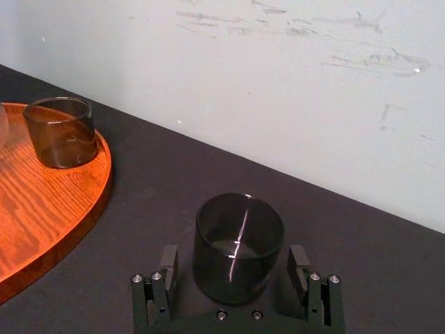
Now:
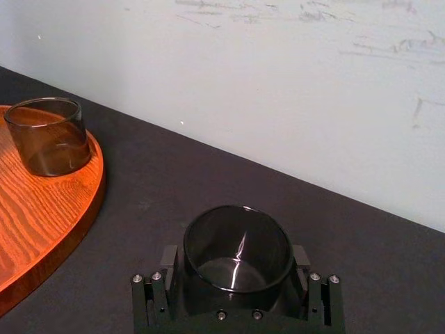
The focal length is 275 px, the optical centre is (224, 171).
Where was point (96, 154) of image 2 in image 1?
[103, 149]
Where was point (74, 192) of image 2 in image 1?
[85, 182]
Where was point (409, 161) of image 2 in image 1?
[379, 157]
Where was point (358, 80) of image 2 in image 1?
[336, 87]
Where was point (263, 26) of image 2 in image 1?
[255, 38]
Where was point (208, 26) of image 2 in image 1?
[206, 36]
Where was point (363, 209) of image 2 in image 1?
[340, 199]
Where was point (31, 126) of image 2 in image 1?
[47, 123]
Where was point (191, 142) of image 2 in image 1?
[188, 140]
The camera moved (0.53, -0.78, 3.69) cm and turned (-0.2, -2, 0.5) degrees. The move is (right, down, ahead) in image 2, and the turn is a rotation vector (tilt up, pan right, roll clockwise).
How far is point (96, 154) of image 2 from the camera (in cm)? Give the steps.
In image 1: (103, 149)
Lens distortion: small
Corrected for the turn = (103, 149) rotated by (0.2, 2, -0.5) degrees = (114, 149)
Disparity in x = 114 - 96 = 18 px
Pixels from centre = 114 - 224 = -110 px
Depth = (focal length * move right - pixels from centre * move ahead) / disparity = (275 * 0.53 - (-110) * 3.69) / 18 = (145.75 - (-405.9)) / 18 = 551.65 / 18 = 30.6 cm
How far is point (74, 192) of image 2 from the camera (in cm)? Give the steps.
In image 1: (85, 182)
Lens distortion: small
Corrected for the turn = (85, 182) rotated by (0.2, 2, -0.5) degrees = (97, 182)
Disparity in x = 97 - 74 = 23 px
Pixels from centre = 97 - 224 = -127 px
Depth = (focal length * move right - pixels from centre * move ahead) / disparity = (275 * 0.53 - (-127) * 3.69) / 23 = (145.75 - (-468.63)) / 23 = 614.38 / 23 = 26.7 cm
